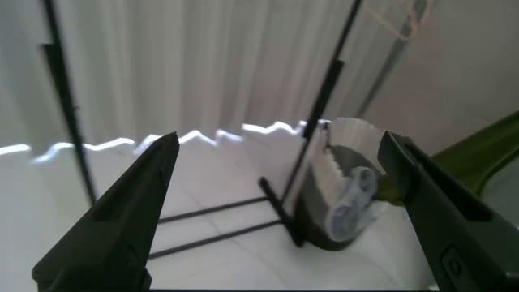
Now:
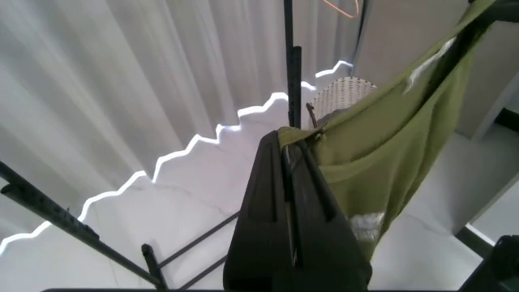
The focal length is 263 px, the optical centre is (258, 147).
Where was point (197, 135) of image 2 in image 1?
[197, 130]
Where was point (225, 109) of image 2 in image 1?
[235, 116]
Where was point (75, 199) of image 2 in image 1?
[52, 137]
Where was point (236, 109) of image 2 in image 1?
[242, 121]
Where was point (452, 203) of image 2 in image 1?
[419, 271]
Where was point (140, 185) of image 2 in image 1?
[122, 150]
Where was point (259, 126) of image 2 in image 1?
[259, 144]
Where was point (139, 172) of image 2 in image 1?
[127, 139]
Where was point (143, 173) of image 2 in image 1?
[131, 141]
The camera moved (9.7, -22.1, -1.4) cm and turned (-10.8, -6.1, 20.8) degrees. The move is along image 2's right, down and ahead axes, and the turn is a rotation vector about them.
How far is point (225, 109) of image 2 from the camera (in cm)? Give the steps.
Match in image 1: (235, 116)
Lens distortion: small
With the camera's turn undone = (235, 116) rotated by (10.8, 6.1, -20.8) degrees = (243, 71)
Disparity in y = 71 - 109 = -38 px
Pixels from centre = 71 - 147 = -76 px
Depth = (focal length * move down - pixels from centre * move ahead) / disparity = (263 * (-22.1) - (-76) * (-1.4)) / (-38) = (-5812.3 - 106.4) / (-38) = -5918.7 / (-38) = 155.8 cm
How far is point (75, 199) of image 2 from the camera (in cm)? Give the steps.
Match in image 1: (52, 137)
Lens distortion: small
With the camera's turn undone = (52, 137) rotated by (10.8, 6.1, -20.8) degrees = (94, 155)
Disparity in y = 155 - 199 = -44 px
Pixels from centre = 155 - 147 = 8 px
Depth = (focal length * move down - pixels from centre * move ahead) / disparity = (263 * (-22.1) - 8 * (-1.4)) / (-44) = (-5812.3 - (-11.2)) / (-44) = -5801.1 / (-44) = 131.8 cm
